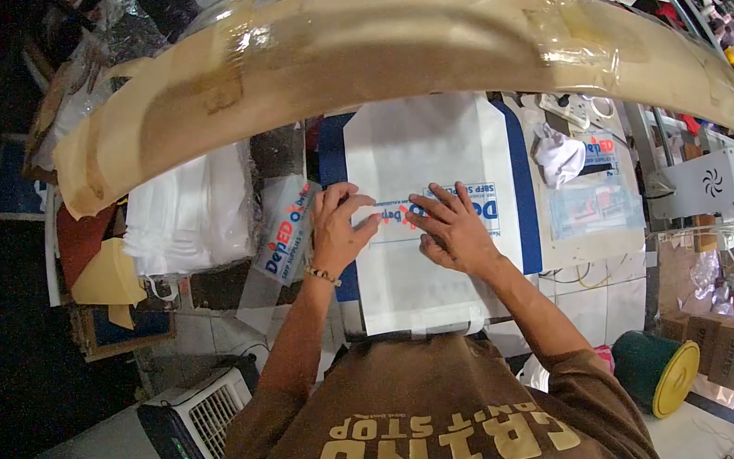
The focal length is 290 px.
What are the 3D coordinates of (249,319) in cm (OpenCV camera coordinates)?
(-29.2, 21.2, 63.1)

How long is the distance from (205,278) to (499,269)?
26.80 inches

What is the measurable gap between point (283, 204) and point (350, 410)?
18.69 inches

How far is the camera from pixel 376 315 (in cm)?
47.9

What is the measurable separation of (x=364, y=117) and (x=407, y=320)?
14.21 inches

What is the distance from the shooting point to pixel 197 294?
658 millimetres

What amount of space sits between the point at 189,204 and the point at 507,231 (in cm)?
60.2

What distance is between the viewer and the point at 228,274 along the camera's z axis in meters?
0.646

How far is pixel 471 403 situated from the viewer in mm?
255

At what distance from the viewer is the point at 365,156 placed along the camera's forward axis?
19.16 inches

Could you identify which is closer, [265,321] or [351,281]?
[351,281]

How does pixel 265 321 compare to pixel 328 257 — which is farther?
pixel 265 321

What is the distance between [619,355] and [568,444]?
1.647 metres

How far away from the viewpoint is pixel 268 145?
0.663 metres

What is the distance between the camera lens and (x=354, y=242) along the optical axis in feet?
1.437

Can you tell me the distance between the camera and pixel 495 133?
0.448m

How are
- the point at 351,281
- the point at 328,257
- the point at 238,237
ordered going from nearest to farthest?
the point at 328,257
the point at 351,281
the point at 238,237

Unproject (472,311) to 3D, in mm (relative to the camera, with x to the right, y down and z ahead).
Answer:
(182, 145, 463)

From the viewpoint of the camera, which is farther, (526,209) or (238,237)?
(238,237)

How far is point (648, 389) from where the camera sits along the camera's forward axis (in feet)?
2.537

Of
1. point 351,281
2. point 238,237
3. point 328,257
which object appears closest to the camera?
point 328,257

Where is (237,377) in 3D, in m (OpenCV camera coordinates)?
(-0.615, 0.651, 1.077)

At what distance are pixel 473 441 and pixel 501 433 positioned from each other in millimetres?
29
